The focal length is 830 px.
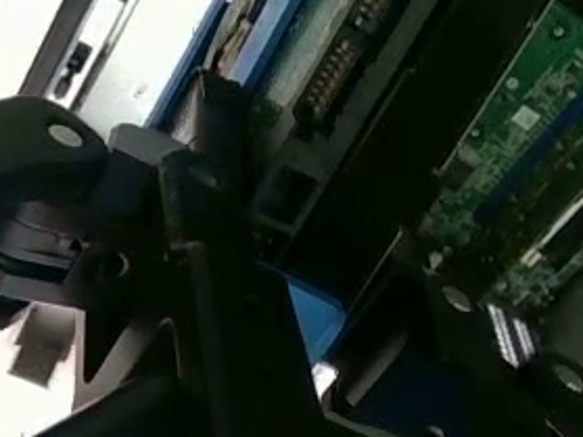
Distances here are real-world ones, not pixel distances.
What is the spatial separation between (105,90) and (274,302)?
0.28 m

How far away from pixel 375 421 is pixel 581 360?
41.7 cm

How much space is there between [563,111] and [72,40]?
30.3cm

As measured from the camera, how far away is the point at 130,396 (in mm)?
80

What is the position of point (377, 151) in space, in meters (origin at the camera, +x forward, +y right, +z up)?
(0.123, 0.012, 0.010)

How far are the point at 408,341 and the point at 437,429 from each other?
1.9 centimetres

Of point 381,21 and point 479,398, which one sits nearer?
point 479,398

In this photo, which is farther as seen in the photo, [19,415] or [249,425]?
[19,415]

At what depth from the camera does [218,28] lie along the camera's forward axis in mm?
214

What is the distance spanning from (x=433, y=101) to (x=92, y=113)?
0.26m

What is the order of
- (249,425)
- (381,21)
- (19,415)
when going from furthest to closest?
(19,415) → (381,21) → (249,425)

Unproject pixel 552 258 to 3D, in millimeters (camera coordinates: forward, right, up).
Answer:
(551, 169, -26)

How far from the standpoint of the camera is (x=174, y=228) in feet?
0.33

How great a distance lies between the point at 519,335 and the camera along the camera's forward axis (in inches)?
21.54

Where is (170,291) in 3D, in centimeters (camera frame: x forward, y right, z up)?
(9.5, -1.4, -0.8)

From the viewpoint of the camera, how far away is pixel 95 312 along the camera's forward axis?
10.6cm

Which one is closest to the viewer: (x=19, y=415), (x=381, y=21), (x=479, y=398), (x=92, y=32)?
(x=479, y=398)

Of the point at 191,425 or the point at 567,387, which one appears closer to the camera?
the point at 191,425

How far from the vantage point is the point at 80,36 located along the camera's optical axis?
12.93 inches

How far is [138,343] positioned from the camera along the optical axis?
0.316 ft

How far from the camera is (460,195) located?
1.750 ft

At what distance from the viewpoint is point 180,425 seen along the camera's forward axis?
0.08 m
